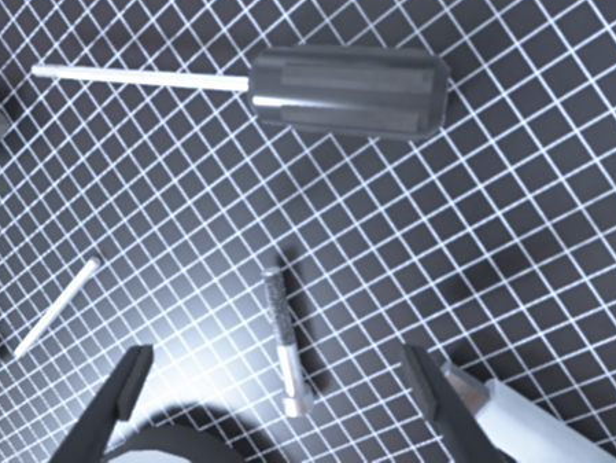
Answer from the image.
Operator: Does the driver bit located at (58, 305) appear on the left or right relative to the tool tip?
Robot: left
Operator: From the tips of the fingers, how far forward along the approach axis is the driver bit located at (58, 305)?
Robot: 2 in
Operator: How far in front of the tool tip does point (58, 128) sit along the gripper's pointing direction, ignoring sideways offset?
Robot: 2 in
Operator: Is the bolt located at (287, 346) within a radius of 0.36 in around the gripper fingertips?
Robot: no
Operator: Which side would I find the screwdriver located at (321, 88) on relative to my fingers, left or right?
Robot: right
